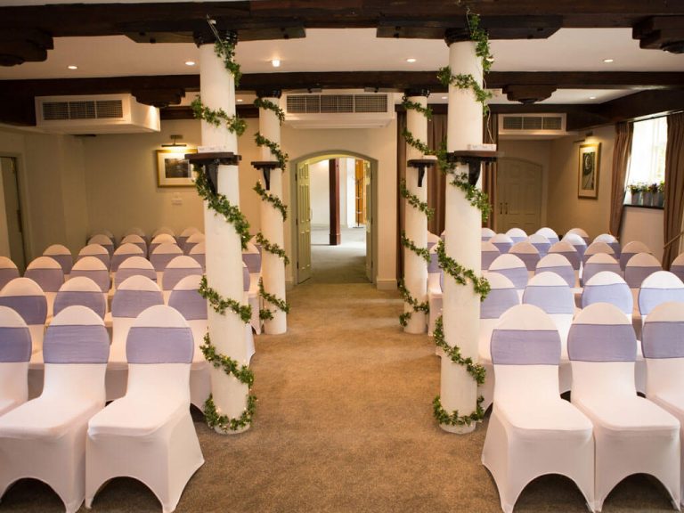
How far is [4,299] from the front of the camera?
207 inches

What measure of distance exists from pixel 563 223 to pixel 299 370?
346 inches

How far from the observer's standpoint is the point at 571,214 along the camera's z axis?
1245cm

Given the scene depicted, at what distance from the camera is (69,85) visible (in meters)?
7.79

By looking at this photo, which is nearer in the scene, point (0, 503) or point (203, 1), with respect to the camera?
point (0, 503)

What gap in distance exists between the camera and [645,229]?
9.66 m

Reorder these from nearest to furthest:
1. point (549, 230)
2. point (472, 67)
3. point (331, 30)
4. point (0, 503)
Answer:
point (0, 503)
point (472, 67)
point (331, 30)
point (549, 230)

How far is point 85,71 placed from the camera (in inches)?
286

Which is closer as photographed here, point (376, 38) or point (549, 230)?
point (376, 38)

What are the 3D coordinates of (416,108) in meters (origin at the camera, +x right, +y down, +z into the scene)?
(0.97, -1.94, 7.48)

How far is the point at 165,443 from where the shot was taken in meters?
3.60

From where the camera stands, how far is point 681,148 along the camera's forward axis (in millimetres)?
8523

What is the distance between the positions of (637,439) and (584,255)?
4.72 m

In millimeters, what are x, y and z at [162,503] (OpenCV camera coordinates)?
(-1135, 1563, 3615)

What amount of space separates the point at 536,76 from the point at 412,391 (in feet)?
15.7

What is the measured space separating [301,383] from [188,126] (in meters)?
7.25

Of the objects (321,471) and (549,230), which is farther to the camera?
(549,230)

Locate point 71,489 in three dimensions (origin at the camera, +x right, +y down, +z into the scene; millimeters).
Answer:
(-1710, 1473, 3615)

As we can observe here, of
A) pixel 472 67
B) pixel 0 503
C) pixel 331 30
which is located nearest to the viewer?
pixel 0 503

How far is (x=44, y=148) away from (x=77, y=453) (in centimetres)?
840

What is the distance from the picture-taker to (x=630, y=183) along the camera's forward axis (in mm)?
10281

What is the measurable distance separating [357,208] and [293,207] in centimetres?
1219

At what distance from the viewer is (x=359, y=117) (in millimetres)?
8859
